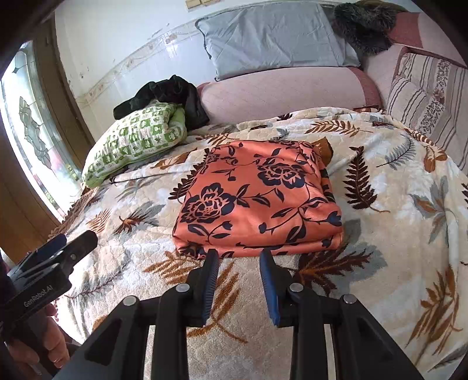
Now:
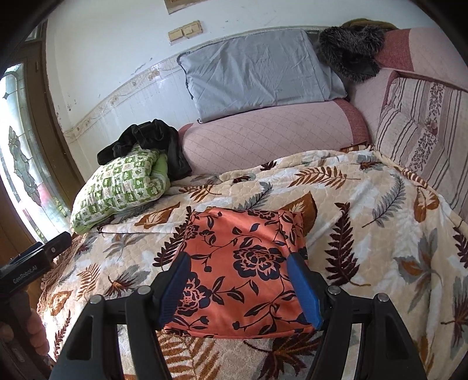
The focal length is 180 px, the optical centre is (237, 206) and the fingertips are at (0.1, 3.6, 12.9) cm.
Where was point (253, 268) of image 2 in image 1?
[277, 178]
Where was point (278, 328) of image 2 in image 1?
[308, 230]
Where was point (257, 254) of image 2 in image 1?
[281, 167]
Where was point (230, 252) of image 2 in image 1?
[254, 167]
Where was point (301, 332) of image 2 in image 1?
[328, 247]
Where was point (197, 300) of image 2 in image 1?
[219, 208]
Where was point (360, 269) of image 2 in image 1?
[379, 198]
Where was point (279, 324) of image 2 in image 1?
[308, 226]
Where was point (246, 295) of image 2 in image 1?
[272, 201]
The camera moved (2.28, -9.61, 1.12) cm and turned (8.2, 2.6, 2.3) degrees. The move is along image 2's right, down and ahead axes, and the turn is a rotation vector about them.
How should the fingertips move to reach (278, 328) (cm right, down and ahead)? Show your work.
In image 1: (308, 230)
Lens distortion: too large to triangulate
Depth ≈ 17.8 cm
Right of the camera ≈ 5.0 cm
Down from the camera ≈ 14.9 cm
Offset = (right, down, depth) - fingertips = (5.0, 14.9, 17.8) - (0.1, 3.6, 12.9) = (4.9, 11.3, 4.9) cm
Between the fingers? no
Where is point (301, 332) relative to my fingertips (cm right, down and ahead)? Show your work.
In image 1: (328, 247)
Lens distortion: too large to triangulate
Depth ≈ 19.2 cm
Right of the camera ≈ 8.9 cm
Down from the camera ≈ 17.5 cm
Offset = (right, down, depth) - fingertips = (8.9, 17.5, 19.2) - (0.1, 3.6, 12.9) = (8.8, 13.9, 6.3) cm
Between the fingers? no
